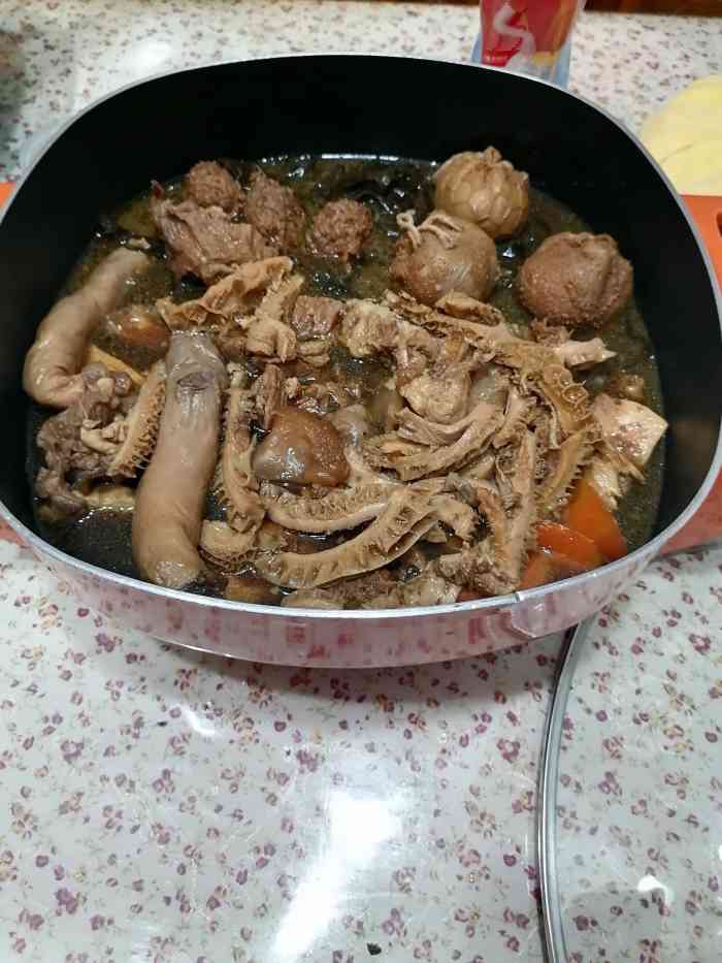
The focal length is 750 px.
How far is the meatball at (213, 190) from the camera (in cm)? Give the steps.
Edge pixels: (184, 187), (241, 187)
True size ~ 3.0 cm
Size in the image = 241 - 184 = 57 px
Depth = focal length * true size / size in the image = 750 * 3.0 / 57 = 39.5 cm
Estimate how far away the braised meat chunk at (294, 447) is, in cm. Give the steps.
Edge pixels: (251, 464), (348, 464)
True size ~ 3.9 cm
Size in the image = 348 - 251 = 97 px
Depth = focal length * true size / size in the image = 750 * 3.9 / 97 = 30.2 cm
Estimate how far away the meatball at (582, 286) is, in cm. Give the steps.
Edge pixels: (516, 279), (633, 279)
True size ~ 5.6 cm
Size in the image = 633 - 516 = 117 px
Depth = focal length * true size / size in the image = 750 * 5.6 / 117 = 35.9 cm
